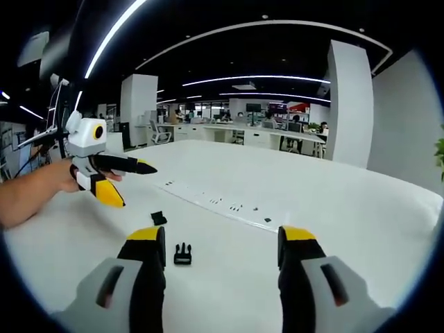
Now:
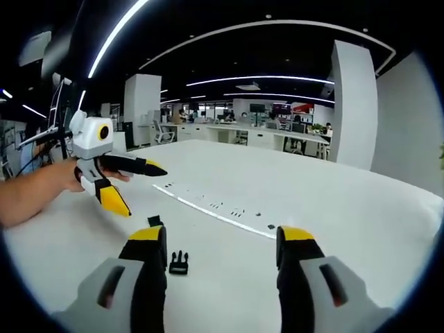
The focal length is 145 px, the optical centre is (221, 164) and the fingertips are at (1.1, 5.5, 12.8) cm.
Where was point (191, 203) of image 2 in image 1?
[191, 200]
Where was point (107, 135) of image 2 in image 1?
[102, 135]
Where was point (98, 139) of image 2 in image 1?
[93, 138]
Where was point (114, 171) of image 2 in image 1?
[107, 170]
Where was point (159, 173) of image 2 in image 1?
[150, 171]
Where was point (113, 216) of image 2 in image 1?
[110, 214]
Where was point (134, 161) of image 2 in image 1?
[126, 161]
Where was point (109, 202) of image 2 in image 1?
[106, 195]
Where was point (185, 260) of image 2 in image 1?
[189, 251]
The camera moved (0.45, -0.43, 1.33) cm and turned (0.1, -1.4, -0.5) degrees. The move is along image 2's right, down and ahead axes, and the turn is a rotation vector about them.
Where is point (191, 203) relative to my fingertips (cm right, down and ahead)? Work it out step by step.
Same point in image 1: (191, 200)
Lens distortion: small
Without the rotation = (191, 200) rotated by (-0.1, 1.4, 0.5) degrees = (194, 200)
Shift in x = 194 - 191 = 3 px, too small to triangulate
Depth ≈ 27.1 cm
Right of the camera ≈ -6.0 cm
Down from the camera ≈ 7.5 cm
Offset = (right, down, depth) - fingertips = (-6.0, 7.5, 27.1) - (1.1, 5.5, 12.8) = (-7.1, 2.0, 14.3) cm
Is that point where the fingertips would close? no
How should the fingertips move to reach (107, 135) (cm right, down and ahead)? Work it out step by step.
Same point in image 1: (102, 135)
Lens distortion: too large to triangulate
Depth ≈ 19.5 cm
Right of the camera ≈ -20.2 cm
Down from the camera ≈ -5.2 cm
Offset = (right, down, depth) - fingertips = (-20.2, -5.2, 19.5) - (1.1, 5.5, 12.8) = (-21.3, -10.7, 6.7) cm
Is that point where the fingertips would close? no
